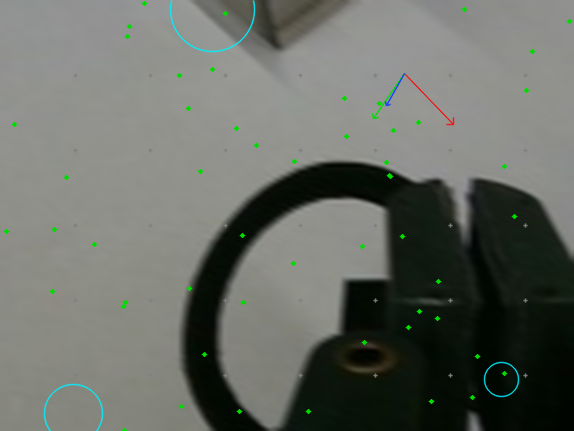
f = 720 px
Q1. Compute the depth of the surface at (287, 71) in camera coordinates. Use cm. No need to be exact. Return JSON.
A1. {"answer_cm": 23}

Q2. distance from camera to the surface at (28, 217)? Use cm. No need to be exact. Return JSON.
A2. {"answer_cm": 21}

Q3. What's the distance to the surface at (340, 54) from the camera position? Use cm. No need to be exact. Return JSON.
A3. {"answer_cm": 23}

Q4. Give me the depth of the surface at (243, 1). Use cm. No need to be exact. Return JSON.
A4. {"answer_cm": 23}

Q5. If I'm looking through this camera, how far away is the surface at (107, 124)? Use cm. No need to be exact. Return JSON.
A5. {"answer_cm": 23}

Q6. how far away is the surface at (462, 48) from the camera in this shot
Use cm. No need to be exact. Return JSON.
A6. {"answer_cm": 22}

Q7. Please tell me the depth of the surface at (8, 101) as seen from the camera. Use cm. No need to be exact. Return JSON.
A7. {"answer_cm": 23}

